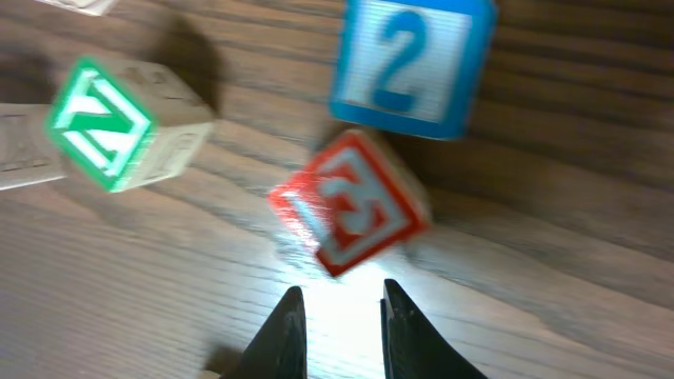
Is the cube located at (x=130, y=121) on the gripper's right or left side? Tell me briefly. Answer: left
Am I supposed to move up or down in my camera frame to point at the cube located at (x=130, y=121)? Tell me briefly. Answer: Move up in the image.
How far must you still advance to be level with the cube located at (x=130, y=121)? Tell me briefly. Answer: I'd say 21mm.
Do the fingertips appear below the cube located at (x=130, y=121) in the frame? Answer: Yes.
